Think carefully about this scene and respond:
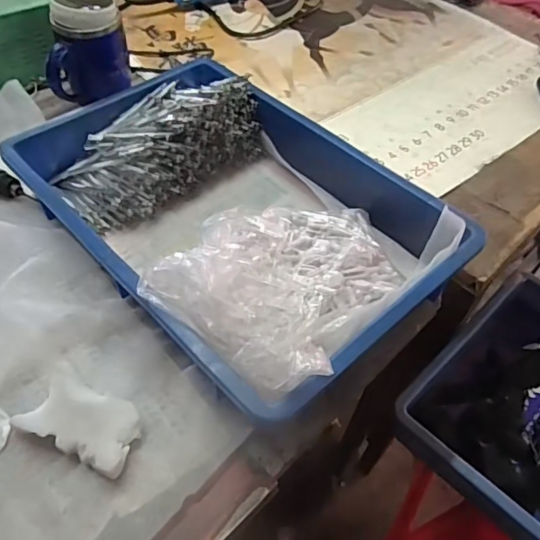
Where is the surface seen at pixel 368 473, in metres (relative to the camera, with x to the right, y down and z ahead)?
(0.193, 0.406, 0.983)

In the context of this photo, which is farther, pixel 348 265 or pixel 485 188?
pixel 485 188

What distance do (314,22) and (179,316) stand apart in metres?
0.663

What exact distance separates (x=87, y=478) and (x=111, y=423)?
0.153ft

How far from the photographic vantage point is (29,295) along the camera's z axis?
1.604ft

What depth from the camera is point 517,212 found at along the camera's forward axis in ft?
1.993

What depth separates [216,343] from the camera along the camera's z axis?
1.328ft

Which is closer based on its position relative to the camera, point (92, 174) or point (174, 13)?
point (92, 174)

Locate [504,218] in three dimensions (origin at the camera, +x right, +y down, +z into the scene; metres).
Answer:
(0.272, -0.057, 0.600)

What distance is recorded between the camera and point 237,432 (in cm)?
42.1

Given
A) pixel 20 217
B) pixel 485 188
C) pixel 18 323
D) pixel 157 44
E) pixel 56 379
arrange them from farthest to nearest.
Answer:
pixel 157 44 → pixel 485 188 → pixel 20 217 → pixel 18 323 → pixel 56 379

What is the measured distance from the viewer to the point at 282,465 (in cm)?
40.7

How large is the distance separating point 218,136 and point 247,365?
31.9 cm

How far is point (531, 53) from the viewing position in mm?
820

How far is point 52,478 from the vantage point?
0.389 m

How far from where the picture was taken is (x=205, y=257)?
41.6cm

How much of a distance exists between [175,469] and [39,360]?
6.41 inches

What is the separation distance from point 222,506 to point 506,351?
43.9 cm

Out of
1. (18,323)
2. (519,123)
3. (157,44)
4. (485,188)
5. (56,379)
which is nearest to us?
(56,379)

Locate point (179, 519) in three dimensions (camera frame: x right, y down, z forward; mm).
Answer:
(-70, 192, 376)

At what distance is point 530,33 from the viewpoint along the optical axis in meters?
0.859

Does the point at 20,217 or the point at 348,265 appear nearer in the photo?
the point at 348,265

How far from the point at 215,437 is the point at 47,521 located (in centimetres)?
14.0
